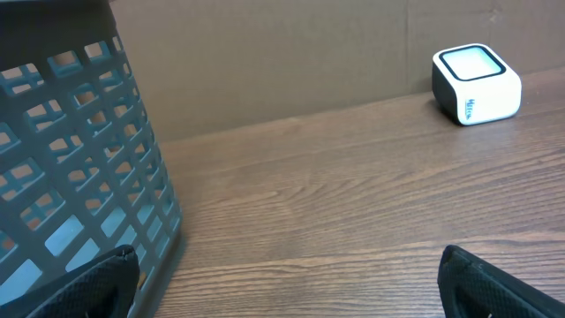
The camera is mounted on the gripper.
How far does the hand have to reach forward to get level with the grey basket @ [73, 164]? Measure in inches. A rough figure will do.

Depth-wise, along the approach, the grey basket @ [73, 164] lies in front of the fingers by 4 inches.

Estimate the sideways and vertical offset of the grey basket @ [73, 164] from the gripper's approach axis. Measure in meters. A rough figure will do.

In the gripper frame, pointing the fingers straight at the grey basket @ [73, 164] calls for a shift of 0.15 meters left and 0.02 meters down.

